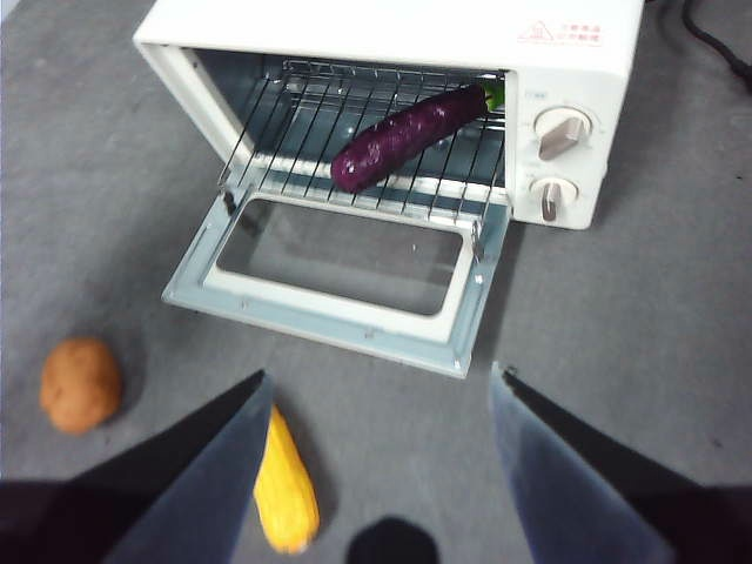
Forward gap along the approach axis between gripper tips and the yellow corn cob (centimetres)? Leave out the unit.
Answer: 19.8
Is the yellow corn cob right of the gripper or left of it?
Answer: left
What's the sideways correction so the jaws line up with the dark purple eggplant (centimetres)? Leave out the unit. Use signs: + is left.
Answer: -1.9
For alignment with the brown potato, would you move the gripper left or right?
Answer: left
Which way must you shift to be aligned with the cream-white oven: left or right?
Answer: right
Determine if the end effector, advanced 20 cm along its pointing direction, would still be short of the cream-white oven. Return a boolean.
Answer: True
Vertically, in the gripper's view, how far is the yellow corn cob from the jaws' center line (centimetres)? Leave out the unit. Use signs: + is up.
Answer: -22.1
